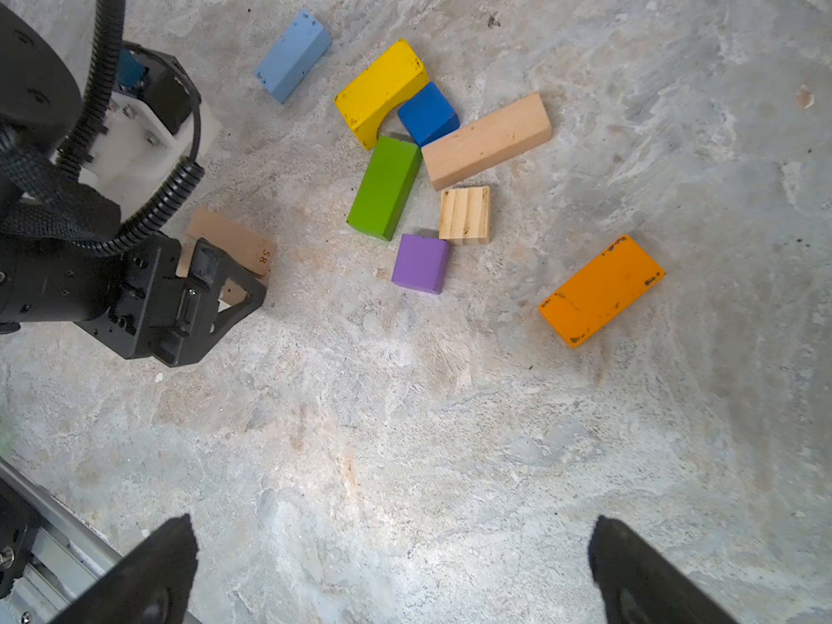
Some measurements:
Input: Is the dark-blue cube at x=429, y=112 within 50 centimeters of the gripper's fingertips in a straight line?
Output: yes
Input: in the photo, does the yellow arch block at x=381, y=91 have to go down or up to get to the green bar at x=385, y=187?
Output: down
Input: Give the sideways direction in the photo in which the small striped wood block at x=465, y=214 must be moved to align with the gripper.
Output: left
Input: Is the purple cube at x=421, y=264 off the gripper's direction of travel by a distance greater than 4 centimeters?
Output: no
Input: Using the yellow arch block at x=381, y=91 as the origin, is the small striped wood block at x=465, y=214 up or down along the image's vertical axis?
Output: down
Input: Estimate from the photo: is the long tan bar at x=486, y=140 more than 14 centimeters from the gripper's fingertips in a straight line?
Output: yes
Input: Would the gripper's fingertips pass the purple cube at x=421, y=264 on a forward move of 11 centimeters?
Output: no
